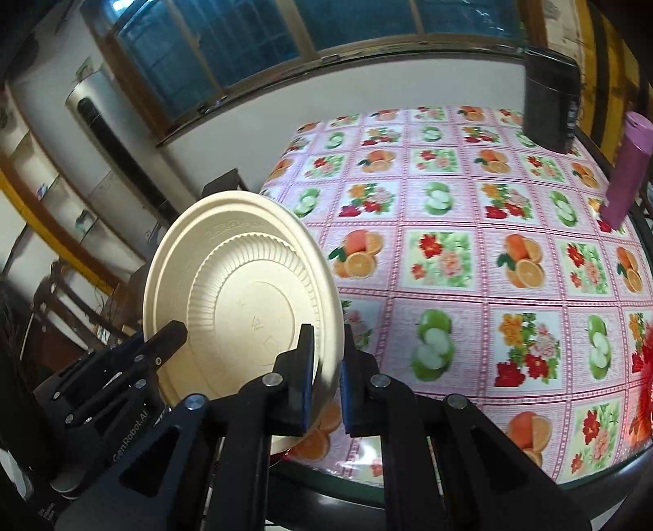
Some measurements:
z offset pixel (159, 137) from pixel (445, 177)	108.5 centimetres.
pixel (474, 302) camera range	26.2 centimetres.
pixel (321, 144) camera range	59.5 centimetres.
